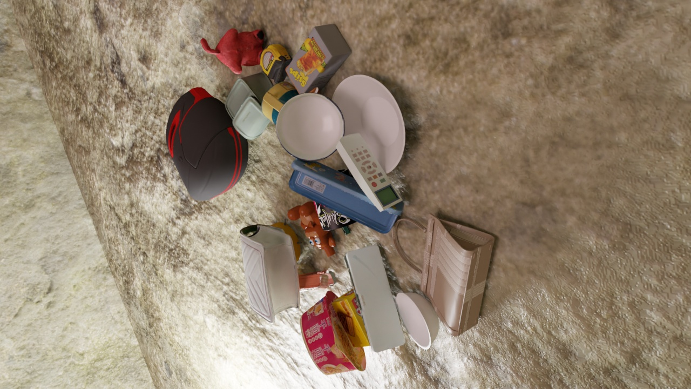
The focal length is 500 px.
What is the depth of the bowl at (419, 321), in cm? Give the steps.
Endpoints: (400, 292), (428, 348)
True span ≈ 11.5 cm
Span in pixels = √((428 − 400)² + (348 − 292)²) = 63 px
Depth = focal length × true span ÷ span in pixels = 500 × 11.5 ÷ 63 = 91.3 cm
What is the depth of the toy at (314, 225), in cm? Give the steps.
Endpoints: (299, 205), (328, 256)
True span ≈ 12.6 cm
Span in pixels = √((328 − 299)² + (256 − 205)²) = 59 px
Depth = focal length × true span ÷ span in pixels = 500 × 12.6 ÷ 59 = 106.8 cm
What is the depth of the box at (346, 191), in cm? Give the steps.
Endpoints: (291, 163), (400, 215)
True span ≈ 21.3 cm
Span in pixels = √((400 − 291)² + (215 − 163)²) = 121 px
Depth = focal length × true span ÷ span in pixels = 500 × 21.3 ÷ 121 = 88.0 cm
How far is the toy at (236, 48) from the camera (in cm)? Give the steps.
Endpoints: (200, 41), (264, 41)
True span ≈ 13.2 cm
Span in pixels = 264 − 200 = 64 px
Depth = focal length × true span ÷ span in pixels = 500 × 13.2 ÷ 64 = 103.1 cm
